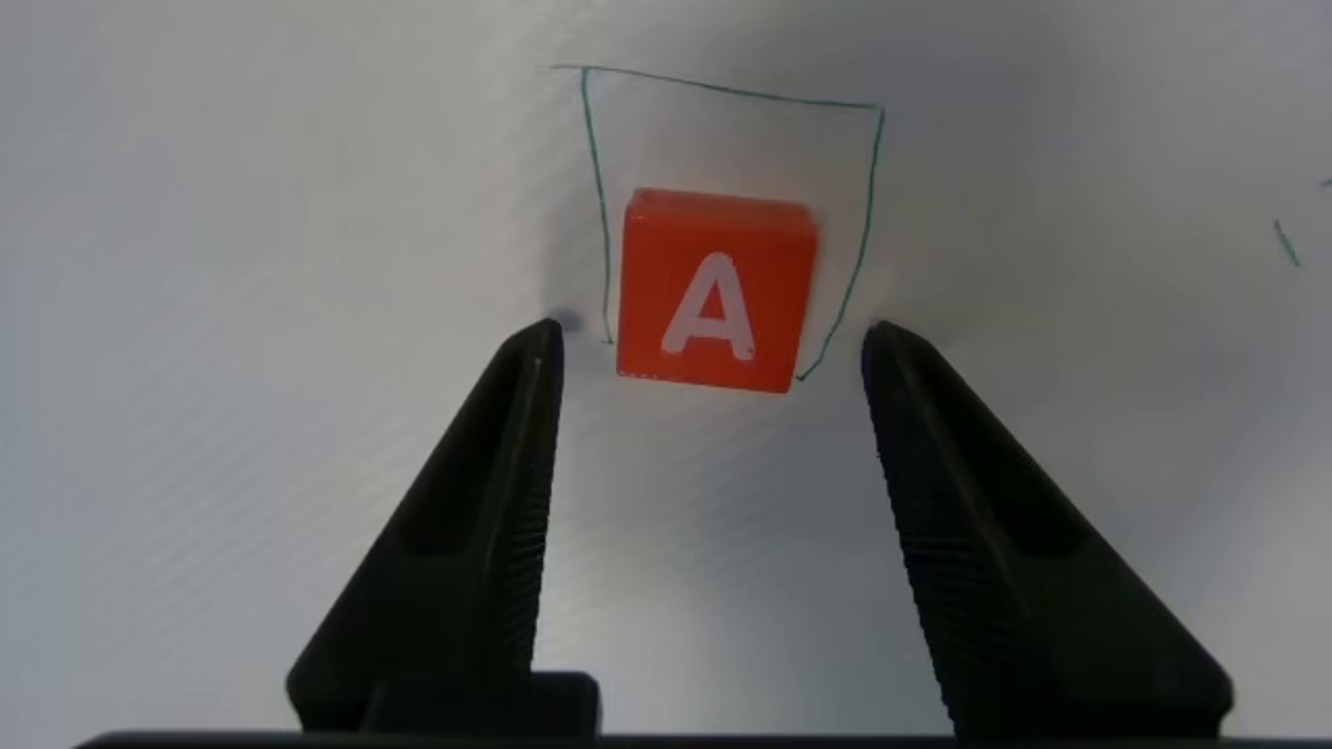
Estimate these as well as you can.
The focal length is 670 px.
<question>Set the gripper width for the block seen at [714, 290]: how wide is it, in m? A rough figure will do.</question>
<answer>Approx. 0.03 meters.</answer>
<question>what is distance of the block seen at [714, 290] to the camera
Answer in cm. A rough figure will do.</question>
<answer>Approx. 10 centimeters.</answer>
